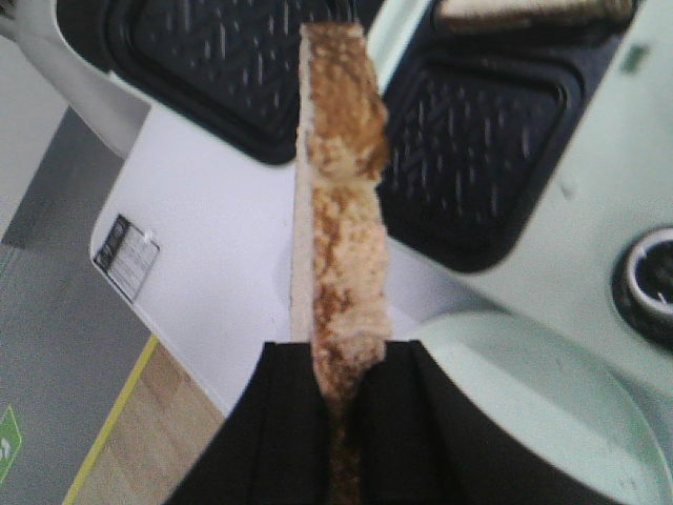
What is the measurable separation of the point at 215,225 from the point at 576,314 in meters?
0.360

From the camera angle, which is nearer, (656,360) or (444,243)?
(656,360)

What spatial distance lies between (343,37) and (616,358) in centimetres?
18.6

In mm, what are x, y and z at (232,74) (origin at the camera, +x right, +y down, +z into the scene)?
(-65, -101, 314)

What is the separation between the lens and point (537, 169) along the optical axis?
25.8 cm

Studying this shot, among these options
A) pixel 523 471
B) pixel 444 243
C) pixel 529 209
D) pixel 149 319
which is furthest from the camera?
pixel 149 319

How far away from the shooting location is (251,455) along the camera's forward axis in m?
0.076

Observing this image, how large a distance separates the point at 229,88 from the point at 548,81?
0.181 metres

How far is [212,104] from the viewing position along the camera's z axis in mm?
312

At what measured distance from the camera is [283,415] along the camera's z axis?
8.3cm

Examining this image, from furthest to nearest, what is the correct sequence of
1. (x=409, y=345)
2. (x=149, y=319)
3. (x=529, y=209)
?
(x=149, y=319), (x=529, y=209), (x=409, y=345)

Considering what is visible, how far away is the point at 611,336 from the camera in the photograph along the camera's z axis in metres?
0.218

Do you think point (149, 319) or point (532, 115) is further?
point (149, 319)

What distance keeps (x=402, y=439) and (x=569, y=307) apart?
17.7cm

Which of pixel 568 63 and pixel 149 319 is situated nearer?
pixel 568 63

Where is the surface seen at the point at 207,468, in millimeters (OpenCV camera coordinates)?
(-19, 32, 74)

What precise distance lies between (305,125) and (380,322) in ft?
0.121

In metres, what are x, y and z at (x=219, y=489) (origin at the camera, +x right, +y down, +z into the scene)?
(-0.016, 0.033, 0.069)

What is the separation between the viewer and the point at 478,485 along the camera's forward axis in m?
0.068

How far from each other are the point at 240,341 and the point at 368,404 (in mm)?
367

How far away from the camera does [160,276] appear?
0.533 meters

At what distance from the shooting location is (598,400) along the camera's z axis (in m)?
0.260

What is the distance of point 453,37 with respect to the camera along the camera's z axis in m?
0.314
